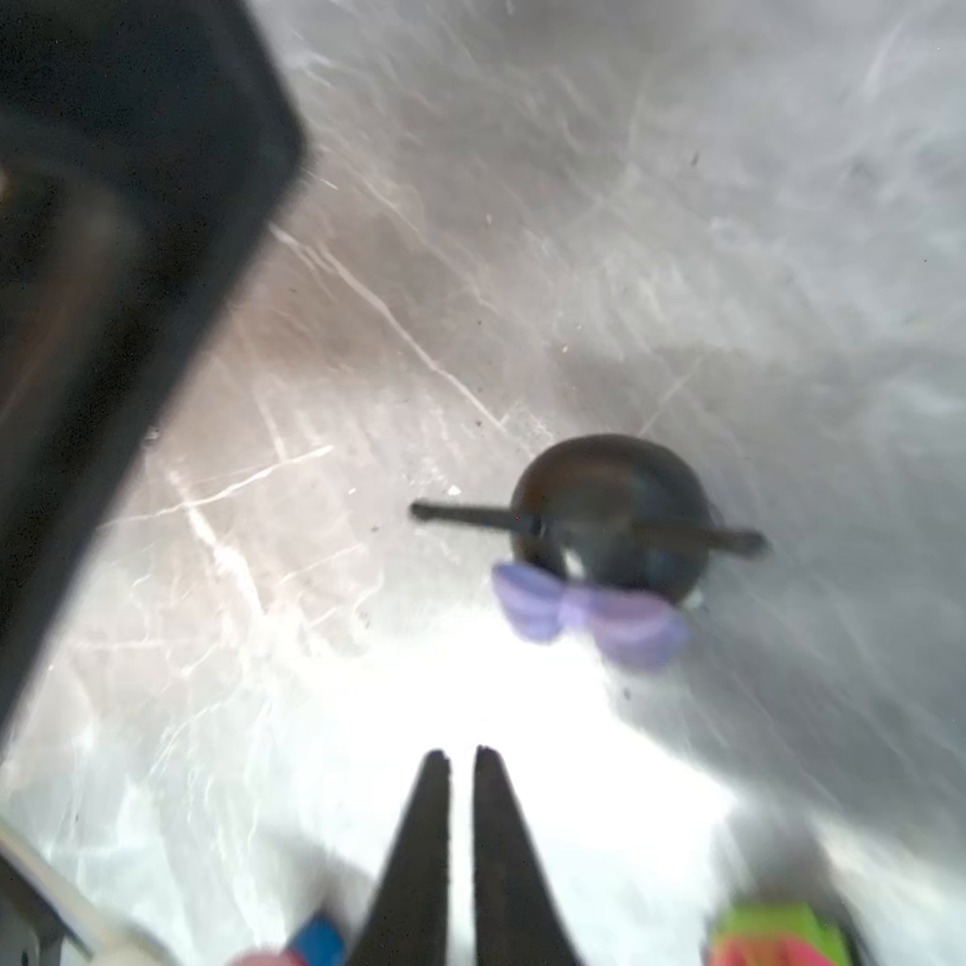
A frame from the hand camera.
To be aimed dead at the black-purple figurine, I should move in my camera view up.
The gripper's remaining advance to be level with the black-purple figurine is 0.018 m.
